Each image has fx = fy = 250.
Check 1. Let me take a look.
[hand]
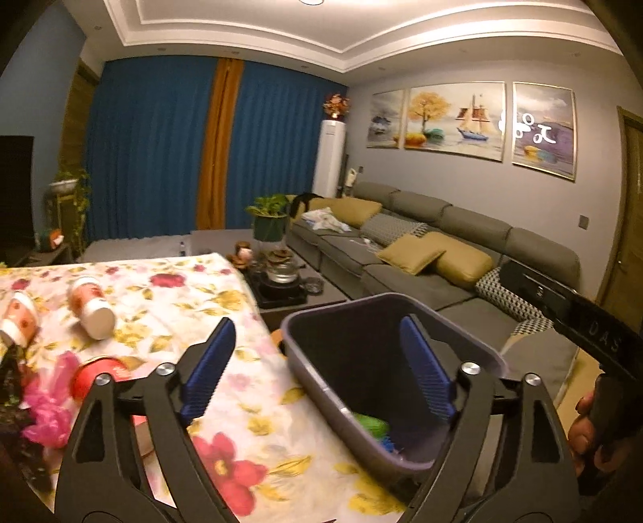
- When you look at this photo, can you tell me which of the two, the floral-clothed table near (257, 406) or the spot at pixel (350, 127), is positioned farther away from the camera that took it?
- The spot at pixel (350, 127).
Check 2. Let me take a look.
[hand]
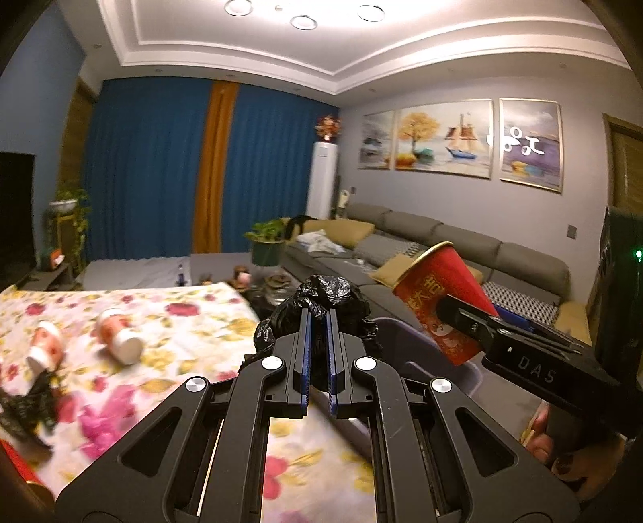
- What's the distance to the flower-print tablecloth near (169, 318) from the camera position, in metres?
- 0.419 m.
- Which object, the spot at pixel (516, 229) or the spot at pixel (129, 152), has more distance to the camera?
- The spot at pixel (129, 152).
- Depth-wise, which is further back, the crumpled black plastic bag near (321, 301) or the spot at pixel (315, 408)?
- The spot at pixel (315, 408).
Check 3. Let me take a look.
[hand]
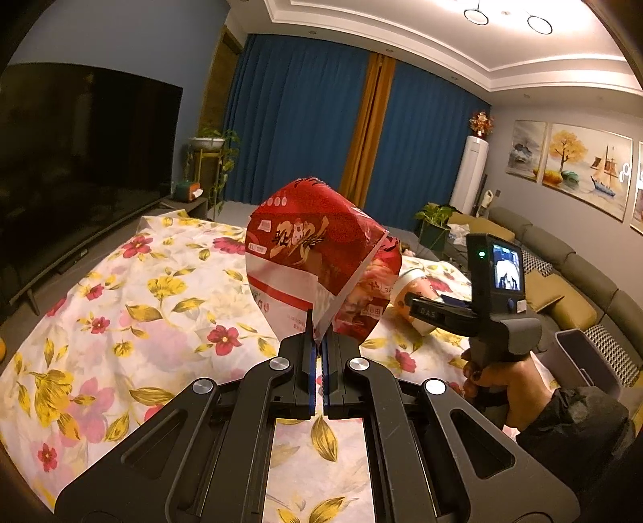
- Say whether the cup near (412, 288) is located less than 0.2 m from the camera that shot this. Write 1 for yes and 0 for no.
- 0
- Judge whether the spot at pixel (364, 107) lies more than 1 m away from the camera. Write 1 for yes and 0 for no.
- 1
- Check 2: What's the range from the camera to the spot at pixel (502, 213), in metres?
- 1.614 m.
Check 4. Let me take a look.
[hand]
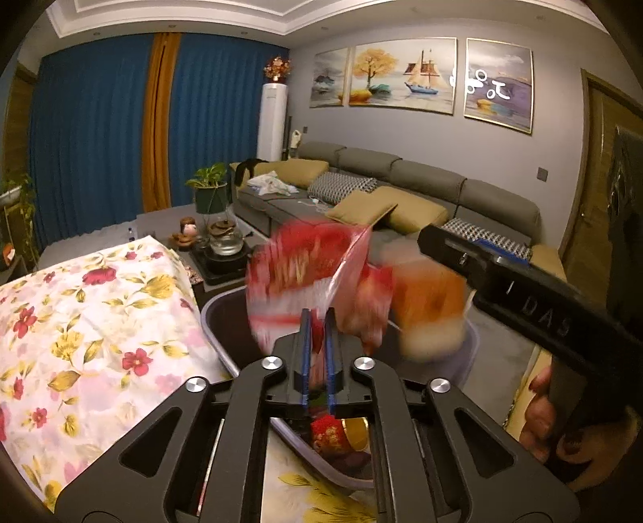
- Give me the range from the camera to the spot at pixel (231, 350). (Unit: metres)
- 0.242 m.
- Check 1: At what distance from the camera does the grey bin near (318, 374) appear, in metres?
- 0.200 m.
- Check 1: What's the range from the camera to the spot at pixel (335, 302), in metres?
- 1.132 m.
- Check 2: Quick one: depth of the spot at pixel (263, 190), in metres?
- 3.217 m.
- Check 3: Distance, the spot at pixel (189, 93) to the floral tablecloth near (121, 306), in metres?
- 2.148 m.
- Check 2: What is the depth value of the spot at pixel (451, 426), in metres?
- 0.048 m.
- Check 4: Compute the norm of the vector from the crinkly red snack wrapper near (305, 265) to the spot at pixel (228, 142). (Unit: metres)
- 3.309 m.
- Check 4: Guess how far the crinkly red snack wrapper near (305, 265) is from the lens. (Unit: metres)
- 0.138 m.
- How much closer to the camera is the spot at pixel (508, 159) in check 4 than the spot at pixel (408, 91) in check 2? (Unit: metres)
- 0.964 m.
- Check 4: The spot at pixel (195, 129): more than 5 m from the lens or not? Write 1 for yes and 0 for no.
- 0
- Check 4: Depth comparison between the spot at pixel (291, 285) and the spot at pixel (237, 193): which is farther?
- The spot at pixel (237, 193).
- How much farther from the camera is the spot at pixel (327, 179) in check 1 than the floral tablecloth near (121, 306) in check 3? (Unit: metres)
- 2.995 m.
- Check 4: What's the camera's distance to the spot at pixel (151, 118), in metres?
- 2.035 m.
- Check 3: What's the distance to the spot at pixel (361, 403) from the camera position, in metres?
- 0.069 m.
